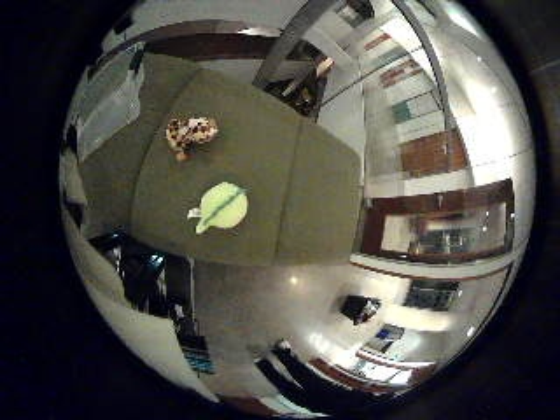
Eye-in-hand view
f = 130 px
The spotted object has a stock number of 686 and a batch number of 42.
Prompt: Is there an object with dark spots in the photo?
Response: Yes, there is an object with dark spots.

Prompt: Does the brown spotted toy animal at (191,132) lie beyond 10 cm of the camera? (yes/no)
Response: yes

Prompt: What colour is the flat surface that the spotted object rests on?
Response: The surface is olive green.

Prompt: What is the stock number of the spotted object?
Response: Stock number 686

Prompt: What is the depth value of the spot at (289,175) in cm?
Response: 57.2 cm

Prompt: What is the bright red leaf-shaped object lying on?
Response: The leaf-shaped object is pale green, not red, and it lies on the flat padded-looking surface.

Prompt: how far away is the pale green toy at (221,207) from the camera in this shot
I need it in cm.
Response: 30.2 cm

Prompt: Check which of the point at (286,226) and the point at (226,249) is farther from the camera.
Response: the point at (286,226)

